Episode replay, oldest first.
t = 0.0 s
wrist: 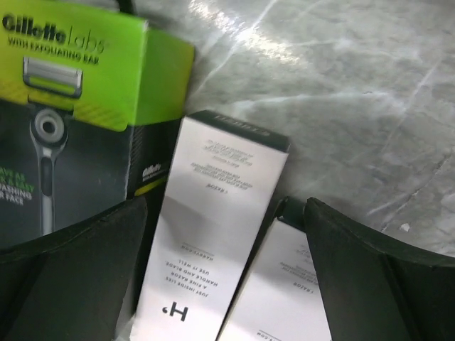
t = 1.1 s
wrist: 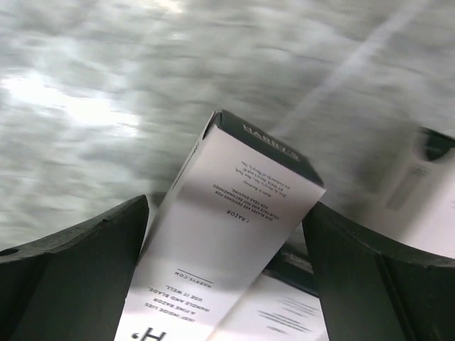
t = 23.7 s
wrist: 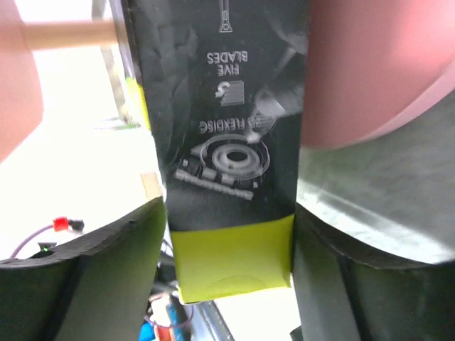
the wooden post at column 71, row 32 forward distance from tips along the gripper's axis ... 24 cm.
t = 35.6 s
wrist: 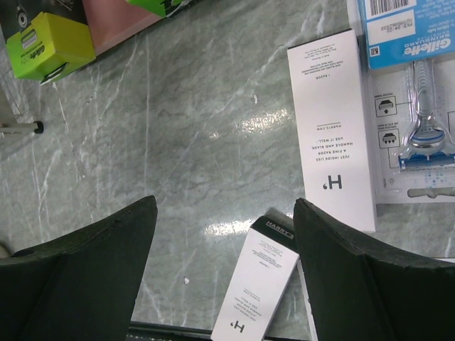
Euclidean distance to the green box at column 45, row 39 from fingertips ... 32 cm.
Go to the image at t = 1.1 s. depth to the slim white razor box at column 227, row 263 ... 13 cm.
